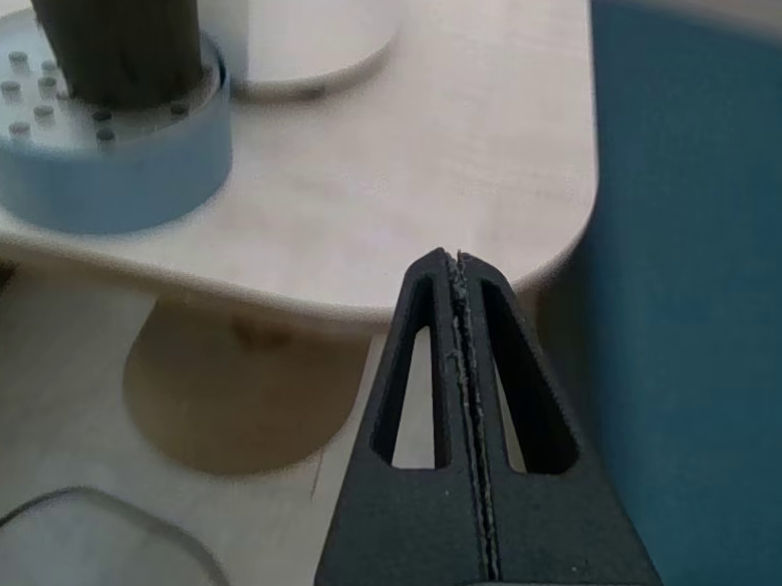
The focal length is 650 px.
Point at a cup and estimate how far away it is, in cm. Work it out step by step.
Pixel: (104, 20)
Edges: (43, 27), (198, 15)
Apparent span = √((198 − 43)² + (27 − 15)²) = 155 px
Physical span ≈ 6.1 cm
Distance = focal length × physical span ÷ apparent span = 650 × 6.1 ÷ 155 = 25.6 cm
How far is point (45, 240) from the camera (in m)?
0.292
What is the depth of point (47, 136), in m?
0.265
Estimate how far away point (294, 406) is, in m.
1.068
